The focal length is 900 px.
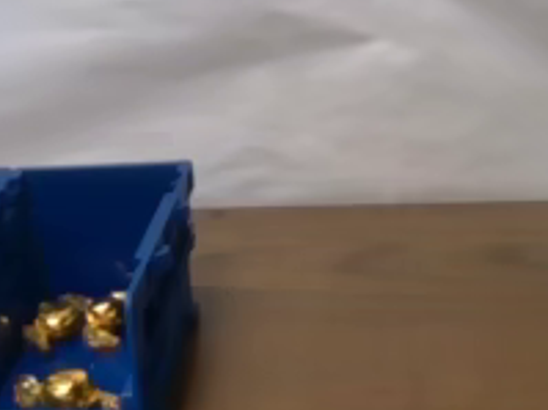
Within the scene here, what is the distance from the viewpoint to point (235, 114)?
1.855ft

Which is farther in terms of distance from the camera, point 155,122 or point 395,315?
point 155,122

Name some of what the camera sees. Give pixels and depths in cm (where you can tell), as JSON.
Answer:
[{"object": "gold candies", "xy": [67, 394]}, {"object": "tray", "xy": [106, 188], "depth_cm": 46.6}]

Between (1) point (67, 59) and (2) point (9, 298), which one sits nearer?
(2) point (9, 298)

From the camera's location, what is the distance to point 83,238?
47.7cm

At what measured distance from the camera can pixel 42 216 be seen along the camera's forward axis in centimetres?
47.2

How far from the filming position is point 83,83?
22.34 inches

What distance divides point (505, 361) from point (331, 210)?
20.3 cm

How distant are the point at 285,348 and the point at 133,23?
0.719 feet

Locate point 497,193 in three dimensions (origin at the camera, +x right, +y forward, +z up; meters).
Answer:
(0.143, 0.587, 0.006)

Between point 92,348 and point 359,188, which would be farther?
point 359,188

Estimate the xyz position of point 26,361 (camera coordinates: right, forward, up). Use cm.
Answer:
(-12.4, 44.3, -7.9)

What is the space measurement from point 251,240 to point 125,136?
103mm

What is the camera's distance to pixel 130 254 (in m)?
0.48

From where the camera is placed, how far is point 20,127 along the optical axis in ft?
1.91

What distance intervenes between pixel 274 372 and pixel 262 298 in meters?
0.08

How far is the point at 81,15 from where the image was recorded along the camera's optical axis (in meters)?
0.55

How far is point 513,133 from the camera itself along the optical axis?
22.24 inches
